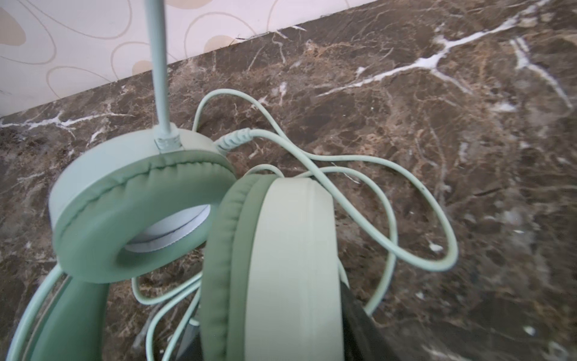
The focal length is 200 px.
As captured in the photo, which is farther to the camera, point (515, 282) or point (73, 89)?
point (73, 89)

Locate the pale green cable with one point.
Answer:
(415, 259)

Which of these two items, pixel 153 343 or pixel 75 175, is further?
pixel 153 343

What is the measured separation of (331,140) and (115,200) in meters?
0.151

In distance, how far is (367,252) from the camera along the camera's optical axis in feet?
0.477

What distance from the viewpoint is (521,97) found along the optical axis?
0.155 metres

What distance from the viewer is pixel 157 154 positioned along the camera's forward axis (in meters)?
0.094

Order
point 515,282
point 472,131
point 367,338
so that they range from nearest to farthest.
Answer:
point 367,338
point 515,282
point 472,131

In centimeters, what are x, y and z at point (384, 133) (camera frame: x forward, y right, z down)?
(17.1, 8.1, -3.5)

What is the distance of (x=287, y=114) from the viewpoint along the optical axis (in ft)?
0.654

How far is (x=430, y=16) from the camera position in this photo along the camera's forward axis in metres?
0.198

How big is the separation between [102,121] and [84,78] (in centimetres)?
8.1

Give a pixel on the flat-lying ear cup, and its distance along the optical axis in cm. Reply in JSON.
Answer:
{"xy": [125, 200], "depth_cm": 8.6}

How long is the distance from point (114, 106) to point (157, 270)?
0.714 feet

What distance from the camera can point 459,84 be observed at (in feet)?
0.555

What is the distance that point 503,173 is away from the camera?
0.142 m

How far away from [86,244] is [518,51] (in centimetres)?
31.3

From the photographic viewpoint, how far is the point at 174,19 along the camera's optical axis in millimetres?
230

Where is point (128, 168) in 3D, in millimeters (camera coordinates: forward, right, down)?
(89, -70, -4)
